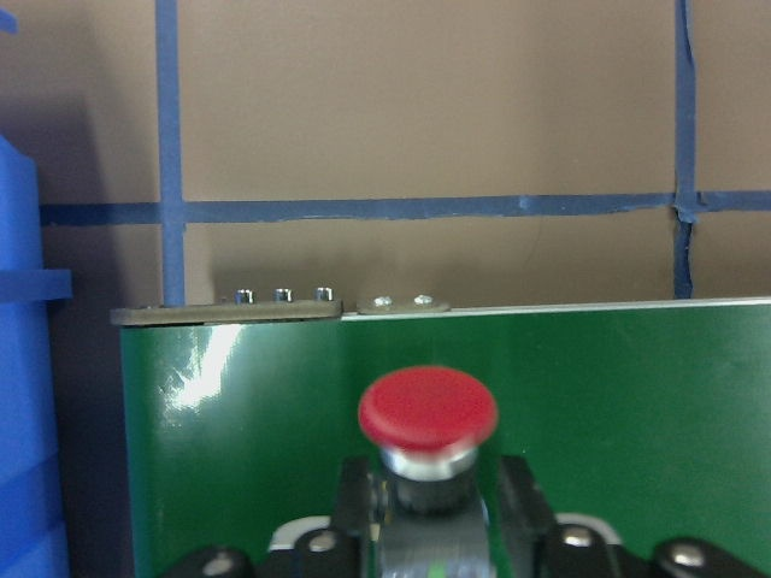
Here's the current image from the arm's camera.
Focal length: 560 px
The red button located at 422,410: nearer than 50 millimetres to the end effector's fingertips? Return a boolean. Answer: true
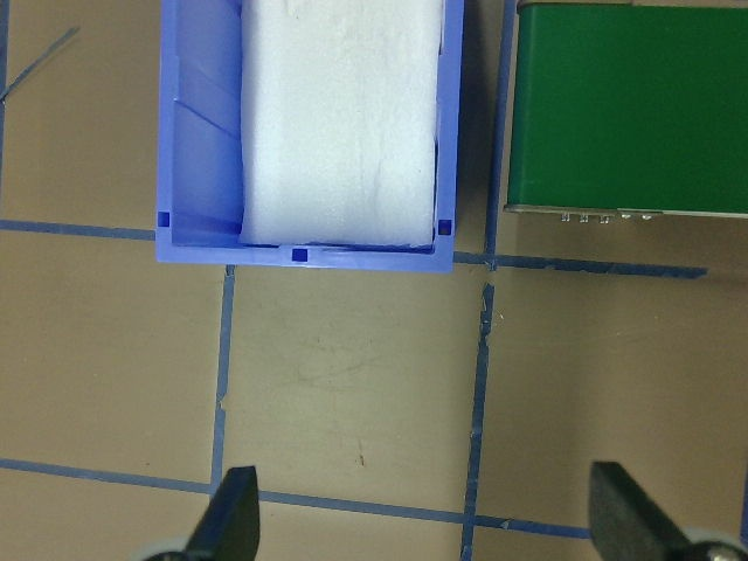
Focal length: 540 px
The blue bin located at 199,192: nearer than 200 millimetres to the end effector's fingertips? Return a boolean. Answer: false
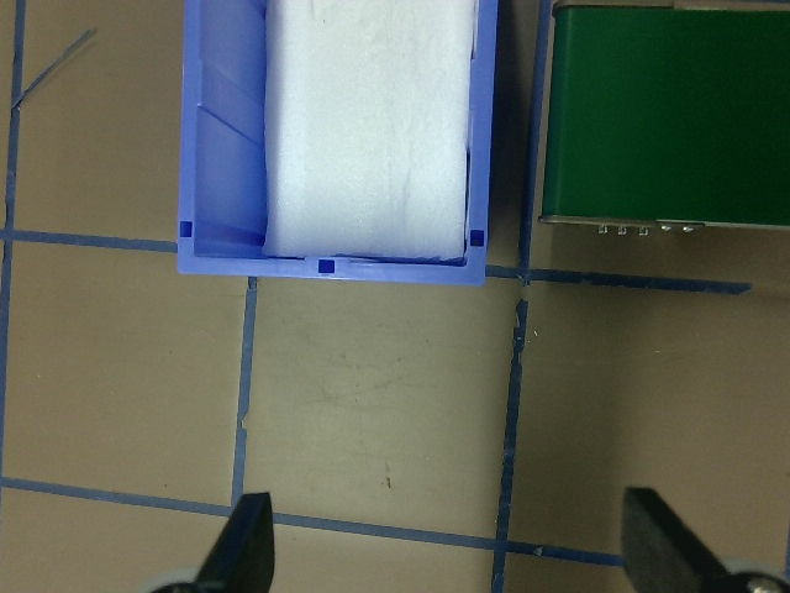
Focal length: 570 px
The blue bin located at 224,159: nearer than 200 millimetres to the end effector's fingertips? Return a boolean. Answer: false
